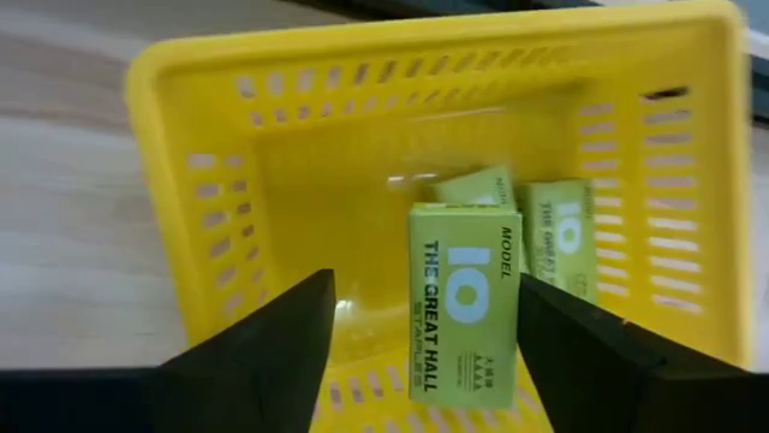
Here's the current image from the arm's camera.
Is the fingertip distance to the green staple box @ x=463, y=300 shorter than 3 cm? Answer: Yep
